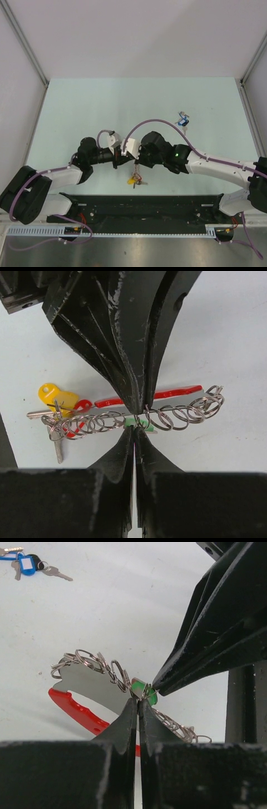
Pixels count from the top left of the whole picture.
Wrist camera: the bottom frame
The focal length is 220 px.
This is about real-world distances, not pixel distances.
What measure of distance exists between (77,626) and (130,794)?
0.30 m

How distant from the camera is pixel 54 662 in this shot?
29.2 centimetres

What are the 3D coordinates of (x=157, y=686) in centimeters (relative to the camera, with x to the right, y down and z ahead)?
(1.7, 0.8, 15.2)

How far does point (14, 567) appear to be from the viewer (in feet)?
1.23

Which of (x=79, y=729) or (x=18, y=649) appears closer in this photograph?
(x=79, y=729)

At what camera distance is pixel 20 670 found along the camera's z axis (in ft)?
0.91

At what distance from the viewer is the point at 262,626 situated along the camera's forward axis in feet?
0.29

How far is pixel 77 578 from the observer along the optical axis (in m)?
0.39

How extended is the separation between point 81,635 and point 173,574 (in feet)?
0.85

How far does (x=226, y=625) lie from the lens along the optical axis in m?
0.10

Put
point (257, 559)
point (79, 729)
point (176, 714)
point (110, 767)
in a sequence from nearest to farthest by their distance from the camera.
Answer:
point (110, 767) → point (257, 559) → point (79, 729) → point (176, 714)

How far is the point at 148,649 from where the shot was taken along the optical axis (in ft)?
1.09

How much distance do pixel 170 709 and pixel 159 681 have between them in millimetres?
145

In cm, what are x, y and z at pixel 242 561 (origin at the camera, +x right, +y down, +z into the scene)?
(4.0, -4.2, 7.9)

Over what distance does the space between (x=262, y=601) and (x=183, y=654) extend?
0.05 metres

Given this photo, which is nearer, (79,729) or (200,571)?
(79,729)

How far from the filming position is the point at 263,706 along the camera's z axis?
308 millimetres
